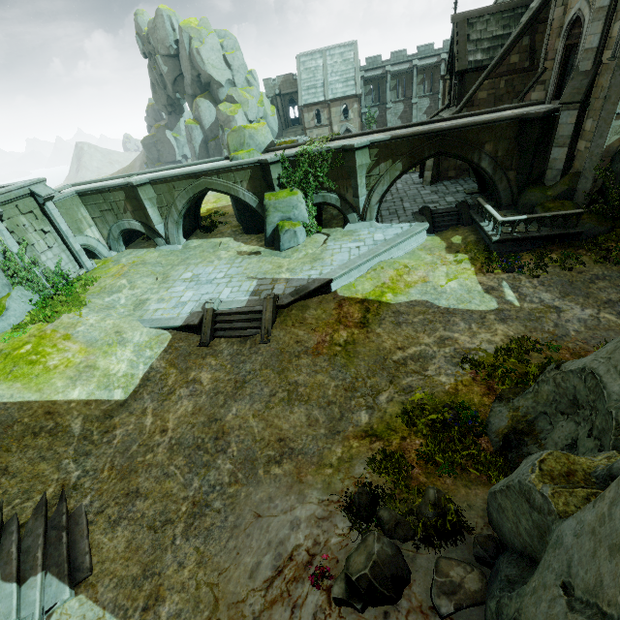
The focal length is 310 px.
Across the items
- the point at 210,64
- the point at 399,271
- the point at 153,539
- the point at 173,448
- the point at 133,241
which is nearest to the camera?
the point at 153,539

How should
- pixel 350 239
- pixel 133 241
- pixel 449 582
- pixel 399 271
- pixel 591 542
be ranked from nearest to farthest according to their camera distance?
1. pixel 591 542
2. pixel 449 582
3. pixel 399 271
4. pixel 350 239
5. pixel 133 241

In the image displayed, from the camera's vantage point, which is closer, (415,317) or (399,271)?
(415,317)

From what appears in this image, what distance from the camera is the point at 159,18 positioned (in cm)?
4422

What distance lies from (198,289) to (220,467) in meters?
10.2

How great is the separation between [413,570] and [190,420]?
8.14 m

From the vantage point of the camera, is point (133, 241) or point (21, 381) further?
point (133, 241)

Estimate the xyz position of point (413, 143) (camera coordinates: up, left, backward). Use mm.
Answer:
(9379, -5824, -17500)

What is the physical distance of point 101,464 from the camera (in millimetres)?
10062

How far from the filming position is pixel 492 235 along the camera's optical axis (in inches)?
640

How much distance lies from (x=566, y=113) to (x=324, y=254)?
45.6ft

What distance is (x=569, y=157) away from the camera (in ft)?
54.2

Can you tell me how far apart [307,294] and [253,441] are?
7175mm

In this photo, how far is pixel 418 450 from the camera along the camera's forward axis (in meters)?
8.28

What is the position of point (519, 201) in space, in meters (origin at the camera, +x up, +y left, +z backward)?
(6.30, -12.11, -17.91)

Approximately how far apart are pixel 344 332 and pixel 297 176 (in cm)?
1098

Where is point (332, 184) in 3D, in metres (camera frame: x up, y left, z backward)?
(7.75, -1.41, -19.16)

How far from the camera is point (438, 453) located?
7988mm

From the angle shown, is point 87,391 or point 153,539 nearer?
point 153,539

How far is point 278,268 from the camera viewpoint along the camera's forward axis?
57.5 ft

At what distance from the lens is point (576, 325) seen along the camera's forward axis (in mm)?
12211

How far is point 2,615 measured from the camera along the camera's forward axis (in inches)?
268

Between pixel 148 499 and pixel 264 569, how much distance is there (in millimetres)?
4331
